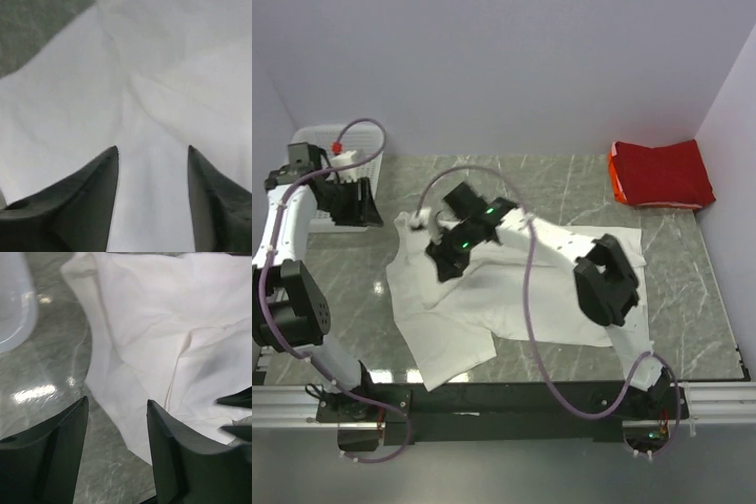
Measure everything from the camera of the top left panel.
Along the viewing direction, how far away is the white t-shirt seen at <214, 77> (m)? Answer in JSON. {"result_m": 0.223}
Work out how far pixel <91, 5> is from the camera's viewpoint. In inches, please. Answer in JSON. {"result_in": 10.1}
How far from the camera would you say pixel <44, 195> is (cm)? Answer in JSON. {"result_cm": 9.1}
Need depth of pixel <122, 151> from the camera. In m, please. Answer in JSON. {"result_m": 0.260}
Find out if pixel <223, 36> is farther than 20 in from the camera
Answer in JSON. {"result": false}
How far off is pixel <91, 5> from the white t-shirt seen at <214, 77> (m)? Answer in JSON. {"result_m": 0.127}
